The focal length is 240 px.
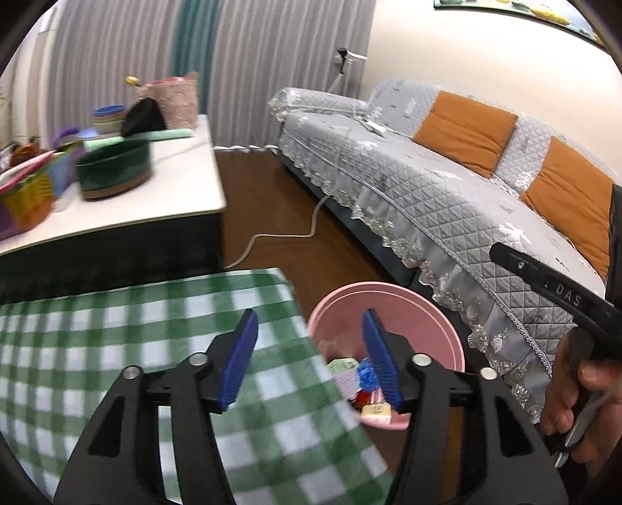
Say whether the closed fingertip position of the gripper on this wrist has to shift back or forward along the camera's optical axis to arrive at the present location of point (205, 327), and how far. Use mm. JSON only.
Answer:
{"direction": "forward", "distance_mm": 113}

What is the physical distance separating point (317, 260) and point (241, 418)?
71.5cm

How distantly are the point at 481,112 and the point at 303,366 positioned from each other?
1304 mm

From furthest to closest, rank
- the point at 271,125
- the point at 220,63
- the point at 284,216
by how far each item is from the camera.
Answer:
the point at 271,125 → the point at 220,63 → the point at 284,216

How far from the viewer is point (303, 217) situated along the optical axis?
1105 mm

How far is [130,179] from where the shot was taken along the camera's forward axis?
26.2 cm

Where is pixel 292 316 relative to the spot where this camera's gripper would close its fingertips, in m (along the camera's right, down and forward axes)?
(-0.022, 0.040, 0.148)

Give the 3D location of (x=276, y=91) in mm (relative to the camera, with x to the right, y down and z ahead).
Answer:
(-306, -1429, 1744)

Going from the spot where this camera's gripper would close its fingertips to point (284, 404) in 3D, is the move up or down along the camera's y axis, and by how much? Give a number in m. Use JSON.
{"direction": "down", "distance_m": 0.108}

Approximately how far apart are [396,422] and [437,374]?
363 mm

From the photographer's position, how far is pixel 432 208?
572 mm

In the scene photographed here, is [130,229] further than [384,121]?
No

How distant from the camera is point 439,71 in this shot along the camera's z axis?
3.516ft

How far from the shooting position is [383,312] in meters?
0.422

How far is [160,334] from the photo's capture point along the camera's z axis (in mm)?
220

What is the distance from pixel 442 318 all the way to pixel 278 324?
276mm

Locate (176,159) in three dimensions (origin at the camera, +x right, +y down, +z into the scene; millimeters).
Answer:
(-265, -186, 392)

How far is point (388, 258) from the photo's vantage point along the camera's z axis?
0.773 meters

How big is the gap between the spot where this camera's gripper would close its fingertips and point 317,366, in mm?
130

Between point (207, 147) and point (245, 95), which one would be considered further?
point (245, 95)

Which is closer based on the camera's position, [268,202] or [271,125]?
[268,202]

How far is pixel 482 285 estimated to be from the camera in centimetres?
45.6

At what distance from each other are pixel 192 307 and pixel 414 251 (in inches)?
23.16

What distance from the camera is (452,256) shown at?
530 mm

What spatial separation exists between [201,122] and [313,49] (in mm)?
1590

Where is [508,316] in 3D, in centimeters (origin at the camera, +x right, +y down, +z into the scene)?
(44.4, 14.3, 39.0)

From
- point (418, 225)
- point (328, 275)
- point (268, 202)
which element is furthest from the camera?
point (268, 202)
